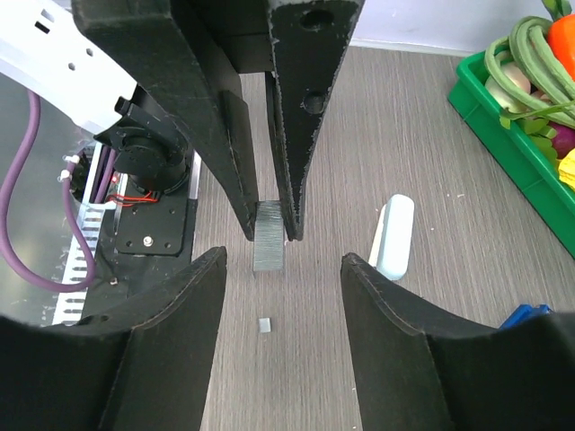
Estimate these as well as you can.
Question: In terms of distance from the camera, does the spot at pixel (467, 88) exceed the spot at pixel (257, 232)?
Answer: yes

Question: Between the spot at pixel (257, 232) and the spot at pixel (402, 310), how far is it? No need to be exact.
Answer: 8 centimeters

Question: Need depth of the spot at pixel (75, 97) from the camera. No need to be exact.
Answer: 26 centimeters

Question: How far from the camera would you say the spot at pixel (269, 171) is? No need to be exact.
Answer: 44 centimeters

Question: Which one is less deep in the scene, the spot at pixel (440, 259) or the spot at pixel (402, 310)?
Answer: the spot at pixel (402, 310)

